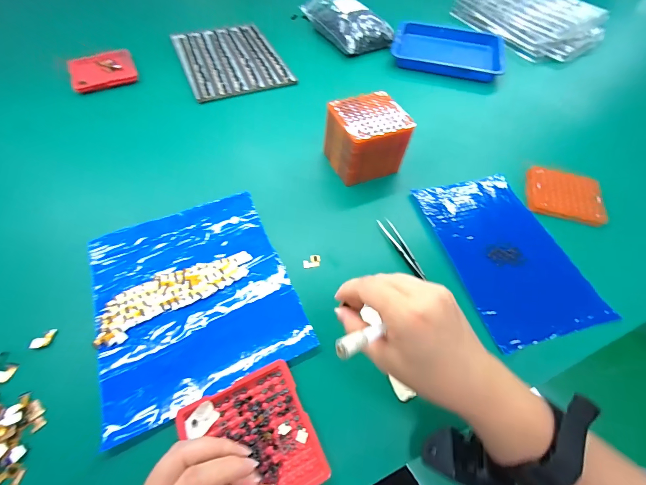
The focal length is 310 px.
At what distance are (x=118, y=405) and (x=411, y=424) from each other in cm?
26.2

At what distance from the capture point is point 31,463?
0.802ft

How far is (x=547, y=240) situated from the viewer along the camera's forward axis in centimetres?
38.7

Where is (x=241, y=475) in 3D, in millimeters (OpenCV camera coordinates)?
(-51, 144, 189)

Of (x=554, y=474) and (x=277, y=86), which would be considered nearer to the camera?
(x=554, y=474)

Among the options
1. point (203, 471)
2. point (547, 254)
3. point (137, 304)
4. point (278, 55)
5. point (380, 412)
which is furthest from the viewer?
point (278, 55)

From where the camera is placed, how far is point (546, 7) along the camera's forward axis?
0.677 metres

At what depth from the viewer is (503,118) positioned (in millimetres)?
541

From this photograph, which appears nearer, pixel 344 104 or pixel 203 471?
pixel 203 471

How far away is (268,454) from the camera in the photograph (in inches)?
9.86

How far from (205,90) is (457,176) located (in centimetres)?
44.9

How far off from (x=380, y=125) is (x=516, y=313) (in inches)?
10.41

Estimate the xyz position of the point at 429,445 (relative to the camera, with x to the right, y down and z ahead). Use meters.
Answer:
(0.085, 0.162, 0.244)

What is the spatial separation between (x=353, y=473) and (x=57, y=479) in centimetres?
23.8

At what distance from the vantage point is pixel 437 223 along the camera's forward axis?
0.391 metres

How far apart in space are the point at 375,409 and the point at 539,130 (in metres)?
0.536

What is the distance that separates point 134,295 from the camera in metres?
0.323

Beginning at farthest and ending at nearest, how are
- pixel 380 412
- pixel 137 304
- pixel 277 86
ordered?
pixel 277 86 → pixel 137 304 → pixel 380 412

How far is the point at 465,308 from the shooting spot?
1.091 ft

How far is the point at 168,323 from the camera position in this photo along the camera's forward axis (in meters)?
0.314

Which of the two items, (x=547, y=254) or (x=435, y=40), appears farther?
(x=435, y=40)

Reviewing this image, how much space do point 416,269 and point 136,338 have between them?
11.84 inches

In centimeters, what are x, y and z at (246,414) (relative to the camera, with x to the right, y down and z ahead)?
(-6.7, 15.0, 26.7)
